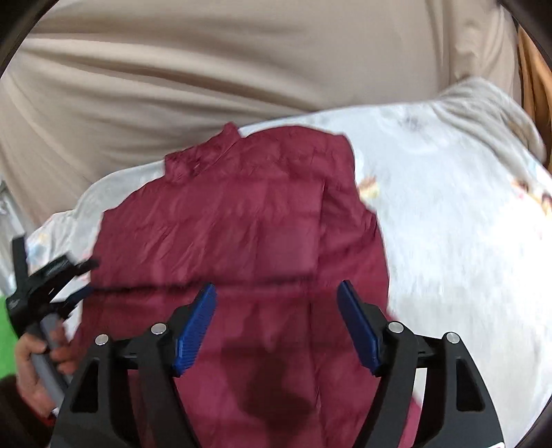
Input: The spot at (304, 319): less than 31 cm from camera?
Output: yes
